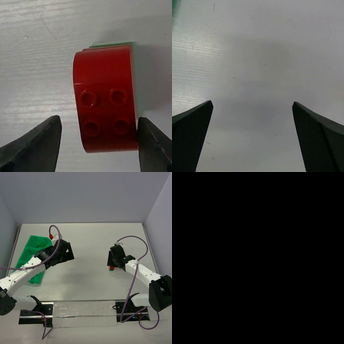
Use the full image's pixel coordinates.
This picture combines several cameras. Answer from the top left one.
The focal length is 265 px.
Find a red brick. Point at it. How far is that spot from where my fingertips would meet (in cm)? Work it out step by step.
Where the fingertips would meet: pixel (97, 123), depth ≈ 14.9 cm
Red brick: pixel (105, 99), depth ≈ 14.4 cm
Forward = object depth - fingertip depth = 14.4 - 14.9 = -0.5 cm
Right of the fingertips ≈ 0.4 cm
Down from the fingertips ≈ -1.4 cm
Straight-line distance = √(forward² + right² + down²) = √((-0.5)² + 0.4² + (-1.4)²) = 1.5 cm
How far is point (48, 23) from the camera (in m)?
0.201
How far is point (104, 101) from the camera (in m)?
0.144
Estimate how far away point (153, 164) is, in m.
0.097
